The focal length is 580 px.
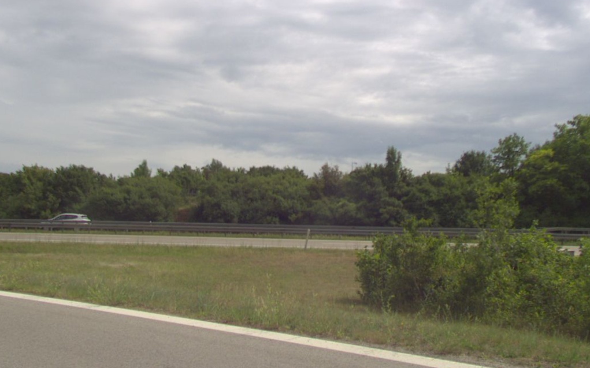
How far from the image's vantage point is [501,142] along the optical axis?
6329 centimetres

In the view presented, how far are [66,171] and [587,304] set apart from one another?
2392 inches

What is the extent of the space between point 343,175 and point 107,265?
151 ft

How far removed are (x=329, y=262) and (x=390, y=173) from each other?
1535 inches

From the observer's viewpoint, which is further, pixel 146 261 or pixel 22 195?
pixel 22 195

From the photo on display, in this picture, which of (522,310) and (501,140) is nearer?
(522,310)

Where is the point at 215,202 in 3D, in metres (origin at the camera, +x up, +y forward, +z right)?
(-1.88, 59.13, -8.27)

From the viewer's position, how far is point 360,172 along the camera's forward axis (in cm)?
6322

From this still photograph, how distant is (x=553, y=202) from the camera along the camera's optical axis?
6007 cm

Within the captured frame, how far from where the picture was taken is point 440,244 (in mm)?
14193

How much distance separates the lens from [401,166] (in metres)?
63.6

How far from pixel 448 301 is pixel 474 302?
0.81 metres

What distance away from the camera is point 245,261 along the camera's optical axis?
25.0 m

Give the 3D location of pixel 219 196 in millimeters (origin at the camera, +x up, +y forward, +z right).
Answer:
(-1348, 59876, -7960)

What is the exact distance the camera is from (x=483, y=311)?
529 inches

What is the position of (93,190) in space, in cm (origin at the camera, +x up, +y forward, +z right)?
(-66, 6499, -2328)

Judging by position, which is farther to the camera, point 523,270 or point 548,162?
point 548,162

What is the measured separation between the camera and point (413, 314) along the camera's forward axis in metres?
13.9

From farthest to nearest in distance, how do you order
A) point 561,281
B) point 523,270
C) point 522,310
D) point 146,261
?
1. point 146,261
2. point 523,270
3. point 522,310
4. point 561,281

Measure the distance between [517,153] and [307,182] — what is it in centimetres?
2225

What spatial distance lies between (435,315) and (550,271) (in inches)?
104

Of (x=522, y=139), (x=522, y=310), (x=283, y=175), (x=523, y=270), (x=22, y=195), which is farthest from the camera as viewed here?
(x=283, y=175)

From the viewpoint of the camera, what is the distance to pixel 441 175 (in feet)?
211
